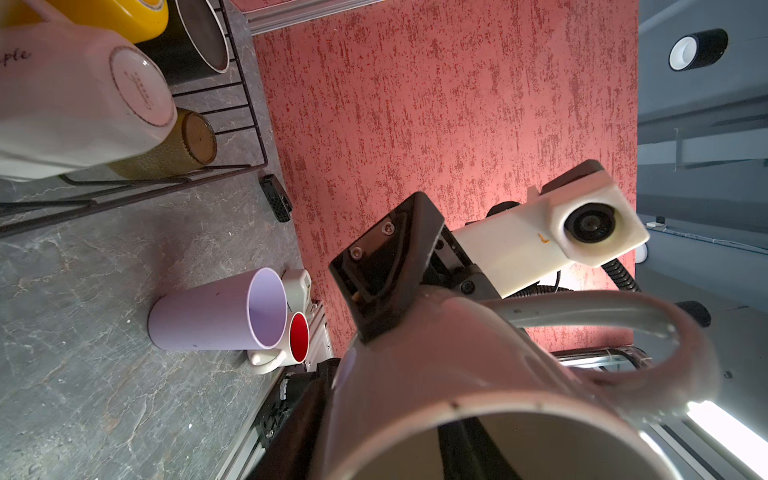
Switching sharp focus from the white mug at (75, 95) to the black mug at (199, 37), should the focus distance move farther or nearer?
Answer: Farther.
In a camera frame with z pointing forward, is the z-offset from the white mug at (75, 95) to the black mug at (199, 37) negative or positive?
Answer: Positive.
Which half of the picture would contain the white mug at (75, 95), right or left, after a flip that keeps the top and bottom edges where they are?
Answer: Right.
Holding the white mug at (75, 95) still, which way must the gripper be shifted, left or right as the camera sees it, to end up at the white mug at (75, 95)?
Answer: Left.
